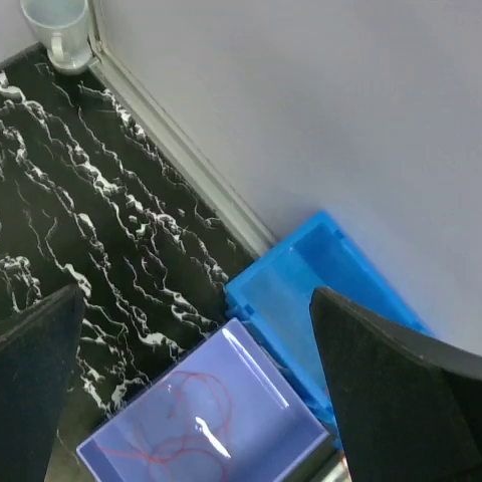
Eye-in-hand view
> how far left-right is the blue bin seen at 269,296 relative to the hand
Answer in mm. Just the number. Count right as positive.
98
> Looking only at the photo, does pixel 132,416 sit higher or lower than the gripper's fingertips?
lower
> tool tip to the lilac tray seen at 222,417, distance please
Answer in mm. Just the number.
405
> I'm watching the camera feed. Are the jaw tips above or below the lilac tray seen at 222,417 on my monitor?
above
